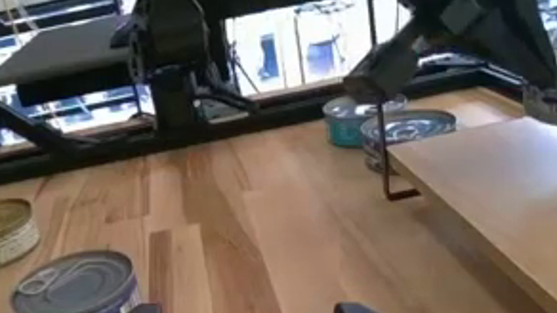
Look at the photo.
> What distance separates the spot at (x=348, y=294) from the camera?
41 centimetres
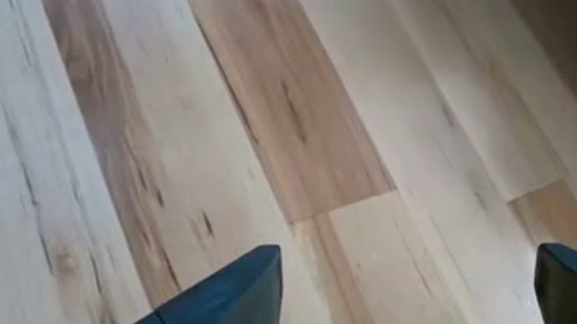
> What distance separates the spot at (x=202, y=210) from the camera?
16 centimetres
